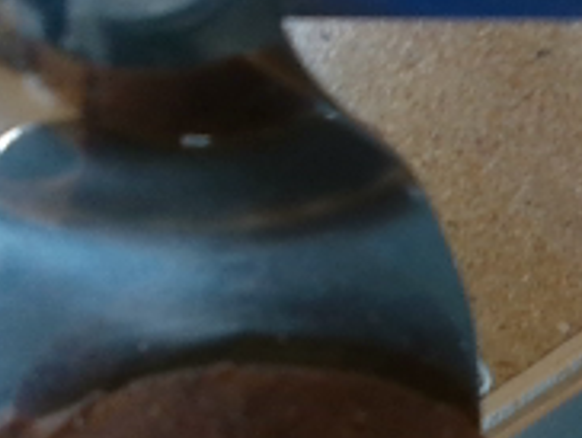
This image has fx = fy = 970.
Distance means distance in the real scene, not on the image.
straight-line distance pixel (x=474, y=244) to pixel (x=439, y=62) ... 1.9 inches
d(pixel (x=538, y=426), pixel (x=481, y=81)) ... 3.6 inches
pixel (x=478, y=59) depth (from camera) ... 9.7 inches
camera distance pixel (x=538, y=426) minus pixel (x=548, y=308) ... -2.4 inches
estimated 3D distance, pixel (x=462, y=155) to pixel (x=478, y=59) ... 1.0 inches
